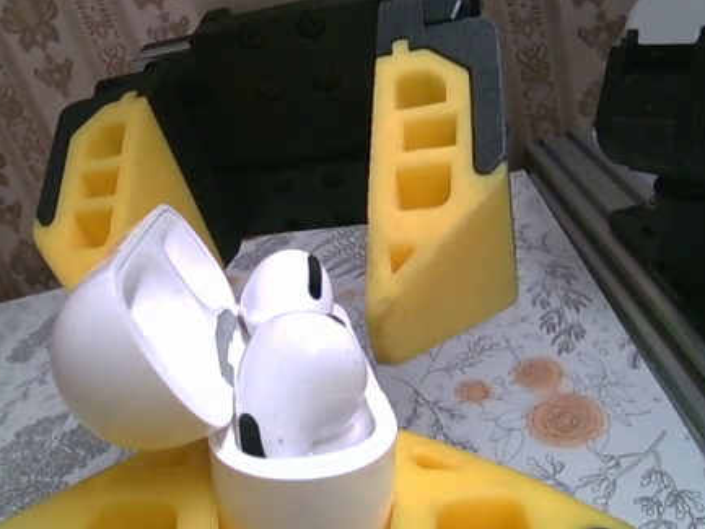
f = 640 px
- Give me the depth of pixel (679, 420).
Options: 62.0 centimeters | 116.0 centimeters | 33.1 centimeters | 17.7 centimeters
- 33.1 centimeters
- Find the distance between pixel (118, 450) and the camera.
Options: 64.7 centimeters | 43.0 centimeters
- 43.0 centimeters
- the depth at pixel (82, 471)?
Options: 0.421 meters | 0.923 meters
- 0.421 meters
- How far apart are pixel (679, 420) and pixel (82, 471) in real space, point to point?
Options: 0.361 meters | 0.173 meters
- 0.361 meters
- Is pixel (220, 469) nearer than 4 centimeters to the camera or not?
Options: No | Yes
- No
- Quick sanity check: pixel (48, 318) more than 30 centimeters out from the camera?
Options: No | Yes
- Yes
